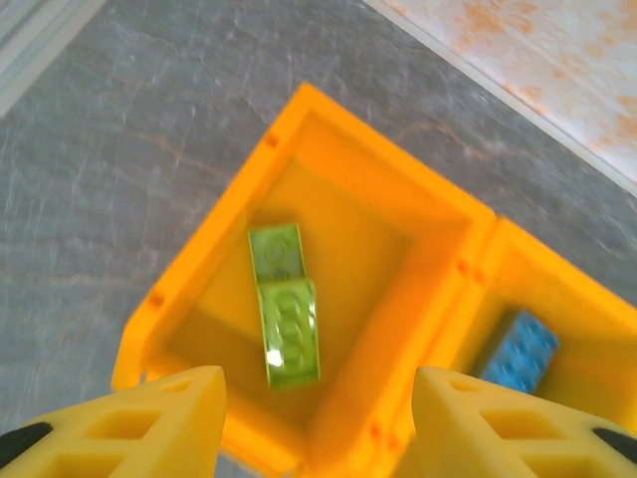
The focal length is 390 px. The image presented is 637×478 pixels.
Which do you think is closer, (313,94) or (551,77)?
(313,94)

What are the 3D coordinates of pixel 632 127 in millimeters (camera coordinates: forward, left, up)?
(292, -240, 84)

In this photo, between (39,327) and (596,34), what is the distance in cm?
39.0

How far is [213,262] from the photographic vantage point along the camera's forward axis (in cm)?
20.6

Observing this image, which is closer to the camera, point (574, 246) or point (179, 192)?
point (179, 192)

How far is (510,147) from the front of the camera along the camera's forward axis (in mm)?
298

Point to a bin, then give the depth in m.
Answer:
[388,149], 0.195 m

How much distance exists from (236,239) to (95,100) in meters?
0.131

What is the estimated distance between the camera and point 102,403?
71 mm

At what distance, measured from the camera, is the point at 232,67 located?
268 mm

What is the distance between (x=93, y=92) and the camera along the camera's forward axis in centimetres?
25.0

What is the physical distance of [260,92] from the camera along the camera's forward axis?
26.9cm

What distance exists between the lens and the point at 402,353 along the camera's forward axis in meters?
0.183

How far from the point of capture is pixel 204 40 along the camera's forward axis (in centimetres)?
26.8

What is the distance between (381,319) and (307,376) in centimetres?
5.6

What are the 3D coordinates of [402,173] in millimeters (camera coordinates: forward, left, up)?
(197, -45, 33)

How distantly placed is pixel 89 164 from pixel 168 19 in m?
0.114

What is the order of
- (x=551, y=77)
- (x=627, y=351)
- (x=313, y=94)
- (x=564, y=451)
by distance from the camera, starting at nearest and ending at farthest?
(x=564, y=451) < (x=313, y=94) < (x=627, y=351) < (x=551, y=77)
